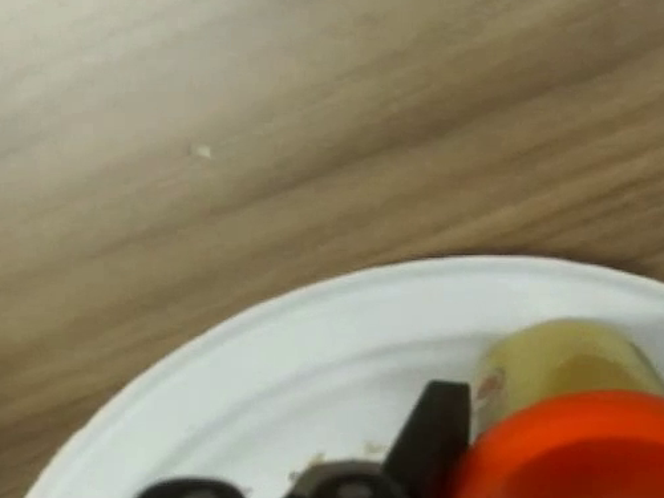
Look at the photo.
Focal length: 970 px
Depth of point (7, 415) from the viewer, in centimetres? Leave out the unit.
22.2
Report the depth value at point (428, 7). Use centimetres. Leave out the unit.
18.9
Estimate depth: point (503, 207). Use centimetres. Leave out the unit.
19.6
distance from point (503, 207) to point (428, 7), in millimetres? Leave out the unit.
42
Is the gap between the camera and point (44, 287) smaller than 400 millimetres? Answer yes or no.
yes
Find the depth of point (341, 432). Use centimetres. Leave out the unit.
20.4
